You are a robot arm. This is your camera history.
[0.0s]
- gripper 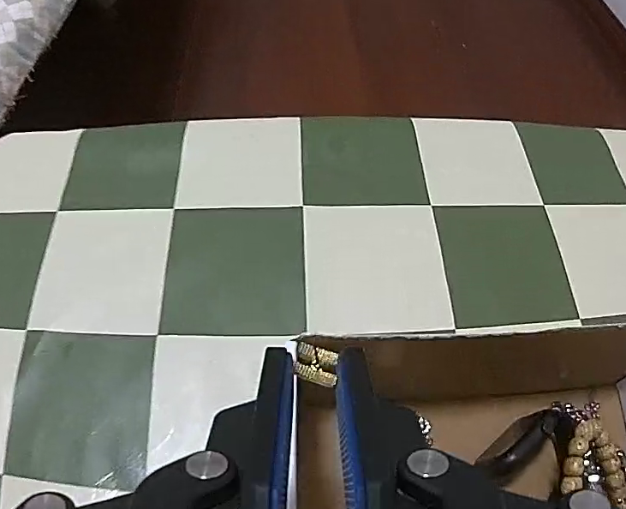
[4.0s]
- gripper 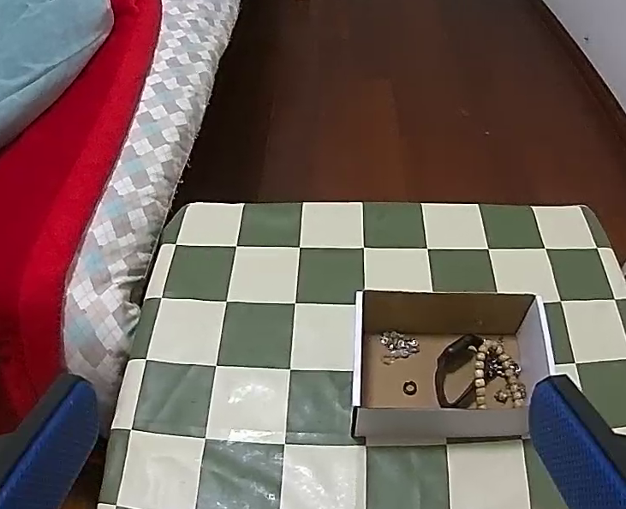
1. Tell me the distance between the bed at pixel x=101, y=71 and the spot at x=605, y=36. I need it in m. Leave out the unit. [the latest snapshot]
1.584
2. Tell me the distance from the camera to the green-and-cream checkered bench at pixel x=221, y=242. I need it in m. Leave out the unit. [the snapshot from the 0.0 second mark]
0.291
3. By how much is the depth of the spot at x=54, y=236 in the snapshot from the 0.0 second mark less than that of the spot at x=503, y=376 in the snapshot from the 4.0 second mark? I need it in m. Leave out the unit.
0.217
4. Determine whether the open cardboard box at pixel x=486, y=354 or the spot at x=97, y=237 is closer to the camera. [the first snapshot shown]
open cardboard box at pixel x=486, y=354
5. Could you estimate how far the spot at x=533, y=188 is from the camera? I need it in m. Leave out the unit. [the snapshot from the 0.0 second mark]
0.320
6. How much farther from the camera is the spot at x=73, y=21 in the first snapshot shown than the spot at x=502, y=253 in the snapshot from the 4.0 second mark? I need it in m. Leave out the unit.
0.572
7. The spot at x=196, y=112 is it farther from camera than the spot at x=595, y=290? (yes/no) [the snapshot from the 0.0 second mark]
yes
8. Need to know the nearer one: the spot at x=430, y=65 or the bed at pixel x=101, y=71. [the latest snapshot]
bed at pixel x=101, y=71
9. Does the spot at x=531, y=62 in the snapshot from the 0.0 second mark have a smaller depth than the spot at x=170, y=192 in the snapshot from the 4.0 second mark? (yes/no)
no
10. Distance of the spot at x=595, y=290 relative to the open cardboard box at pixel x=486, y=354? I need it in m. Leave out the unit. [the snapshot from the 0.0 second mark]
0.126
